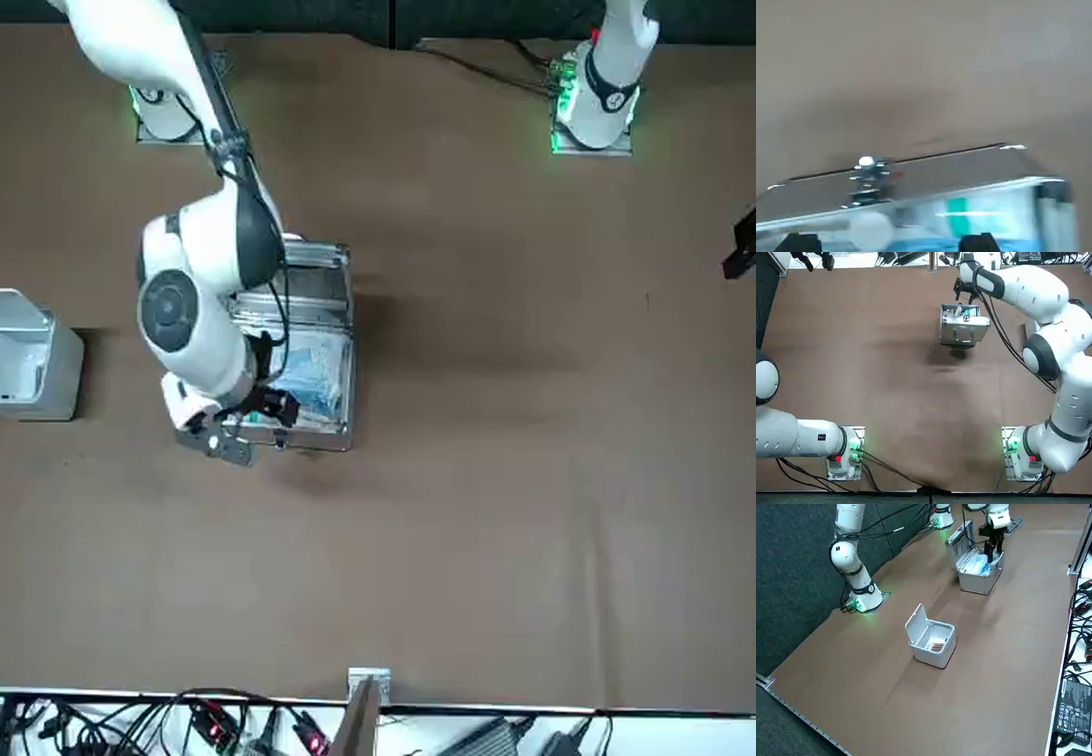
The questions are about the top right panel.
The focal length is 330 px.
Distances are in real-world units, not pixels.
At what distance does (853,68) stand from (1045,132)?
7.22 inches

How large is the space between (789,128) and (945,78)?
0.156m

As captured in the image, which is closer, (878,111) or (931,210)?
(931,210)

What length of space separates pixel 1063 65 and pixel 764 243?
27.9cm

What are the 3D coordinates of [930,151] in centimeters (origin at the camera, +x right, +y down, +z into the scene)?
(0.6, 2.4, 30.3)

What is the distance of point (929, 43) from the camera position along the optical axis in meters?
0.291

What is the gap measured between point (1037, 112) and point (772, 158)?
0.253 m

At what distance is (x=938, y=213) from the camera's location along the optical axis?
0.211 metres

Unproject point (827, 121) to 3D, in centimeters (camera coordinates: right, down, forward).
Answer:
(-9.1, -0.4, 30.4)

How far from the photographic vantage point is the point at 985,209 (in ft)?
0.679

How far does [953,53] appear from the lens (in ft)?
0.955

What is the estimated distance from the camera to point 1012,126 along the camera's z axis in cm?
29.7

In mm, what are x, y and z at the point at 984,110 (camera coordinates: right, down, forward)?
(54, -14, 296)

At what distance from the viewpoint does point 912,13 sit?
288mm

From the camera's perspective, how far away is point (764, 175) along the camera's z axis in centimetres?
31.3

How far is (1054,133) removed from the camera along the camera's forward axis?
29.6cm

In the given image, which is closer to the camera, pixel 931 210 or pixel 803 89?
pixel 931 210

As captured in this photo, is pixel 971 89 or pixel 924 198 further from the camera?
pixel 971 89

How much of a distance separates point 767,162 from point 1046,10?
0.961 feet

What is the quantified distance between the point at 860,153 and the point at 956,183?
128 millimetres

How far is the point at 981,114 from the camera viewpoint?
297 mm
